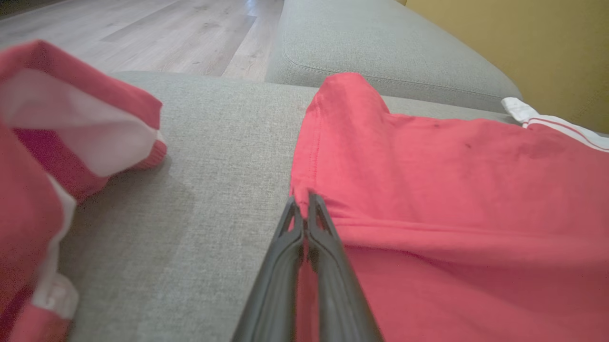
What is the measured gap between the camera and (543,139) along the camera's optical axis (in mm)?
195

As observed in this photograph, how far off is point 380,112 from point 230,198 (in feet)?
0.47

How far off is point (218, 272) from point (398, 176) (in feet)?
0.40

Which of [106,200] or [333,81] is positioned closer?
[106,200]

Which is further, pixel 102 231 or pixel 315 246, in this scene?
pixel 102 231

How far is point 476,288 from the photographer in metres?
0.11

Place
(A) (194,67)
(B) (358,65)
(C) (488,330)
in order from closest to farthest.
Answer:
(C) (488,330) → (B) (358,65) → (A) (194,67)

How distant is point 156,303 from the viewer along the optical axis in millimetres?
95

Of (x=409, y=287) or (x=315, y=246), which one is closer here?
(x=315, y=246)

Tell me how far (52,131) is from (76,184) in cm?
2.8

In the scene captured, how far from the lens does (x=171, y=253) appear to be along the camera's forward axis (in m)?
0.11

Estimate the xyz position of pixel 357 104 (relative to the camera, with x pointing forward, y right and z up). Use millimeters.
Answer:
(183, 41, 61)

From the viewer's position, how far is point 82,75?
81mm

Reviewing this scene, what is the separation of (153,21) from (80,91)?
6.424 feet

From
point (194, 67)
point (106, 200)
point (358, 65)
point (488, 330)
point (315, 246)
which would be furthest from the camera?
point (194, 67)

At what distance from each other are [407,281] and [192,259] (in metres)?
0.10

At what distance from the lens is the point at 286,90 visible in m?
0.26

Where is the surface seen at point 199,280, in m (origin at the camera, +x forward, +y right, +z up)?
(0.103, -0.047, -0.045)

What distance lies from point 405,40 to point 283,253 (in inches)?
23.18

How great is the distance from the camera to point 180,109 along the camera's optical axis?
200mm

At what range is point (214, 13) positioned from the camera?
181.6 cm

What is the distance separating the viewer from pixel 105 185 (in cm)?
13.1

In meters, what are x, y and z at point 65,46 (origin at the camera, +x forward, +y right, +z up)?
(1.079, -1.190, 0.671)
